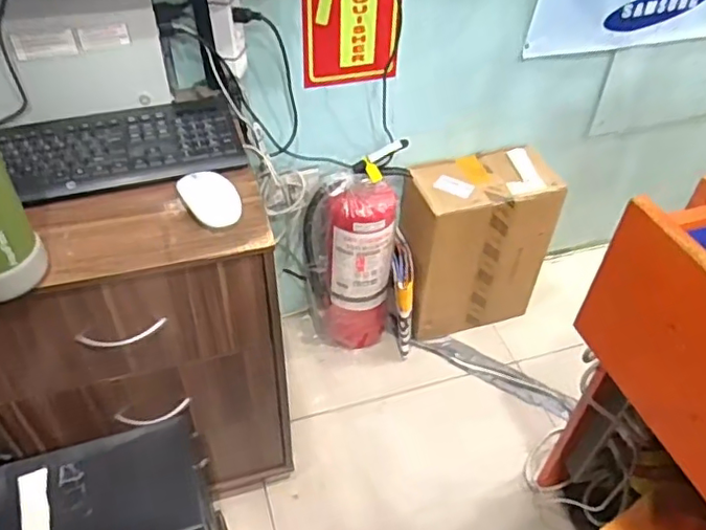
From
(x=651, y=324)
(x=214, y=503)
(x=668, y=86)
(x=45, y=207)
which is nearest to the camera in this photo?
(x=651, y=324)

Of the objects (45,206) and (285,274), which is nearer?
(45,206)

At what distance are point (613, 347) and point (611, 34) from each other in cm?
77.3

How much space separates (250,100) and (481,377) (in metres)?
0.773

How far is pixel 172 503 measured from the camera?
2.802ft

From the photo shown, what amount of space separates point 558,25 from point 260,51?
56.9cm

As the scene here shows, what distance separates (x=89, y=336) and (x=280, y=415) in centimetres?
36.3

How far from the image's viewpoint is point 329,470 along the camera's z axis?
117.8cm

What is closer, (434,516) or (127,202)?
(127,202)

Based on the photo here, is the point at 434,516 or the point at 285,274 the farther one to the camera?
the point at 285,274

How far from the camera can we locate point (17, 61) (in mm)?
798

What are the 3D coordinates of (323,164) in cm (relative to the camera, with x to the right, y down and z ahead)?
(-5.7, -19.4, 117.8)

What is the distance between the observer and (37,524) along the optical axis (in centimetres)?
77.9

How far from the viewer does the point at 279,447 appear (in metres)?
1.072

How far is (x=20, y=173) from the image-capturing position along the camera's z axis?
0.786 metres

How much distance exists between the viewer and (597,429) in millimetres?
978

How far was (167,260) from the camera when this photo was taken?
0.723m

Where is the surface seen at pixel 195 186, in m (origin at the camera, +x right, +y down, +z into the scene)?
(-0.201, -0.099, 0.773)

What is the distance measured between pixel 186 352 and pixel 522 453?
2.377 ft

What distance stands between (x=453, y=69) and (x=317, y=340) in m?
0.651

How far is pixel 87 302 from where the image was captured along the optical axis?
0.726 metres

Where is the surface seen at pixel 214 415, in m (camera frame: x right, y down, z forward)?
(-0.221, 0.240, 0.981)

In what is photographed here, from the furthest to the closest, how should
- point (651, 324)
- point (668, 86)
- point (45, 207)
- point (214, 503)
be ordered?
1. point (668, 86)
2. point (214, 503)
3. point (45, 207)
4. point (651, 324)
